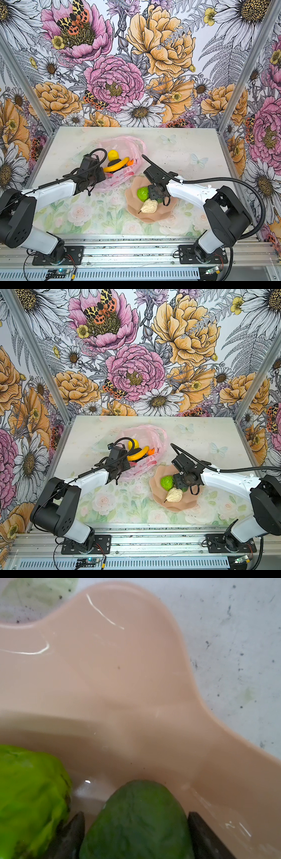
Estimate depth: the surface at (39, 589). Report lengths in centimetres. Reply in plain English. That's 11.5 centimeters.
closer one? the surface at (74, 826) / the surface at (279, 715)
Reply in plain English. That would be the surface at (74, 826).
is the camera less than 9 centimeters away from the surface at (259, 617)
Yes or no? no
What depth does the camera see the surface at (68, 593) at? Report lengths in centimetres. Reply in plain English. Maybe 11.6 centimeters.
Estimate how far from the lens the surface at (14, 596) is. Report lengths in centimetres. Reply in plain English. Somewhere near 11.4 centimeters.
camera to the surface at (203, 855) distance pls
Report lengths in centimetres. Reply in plain English. Close to 7.0 centimeters.
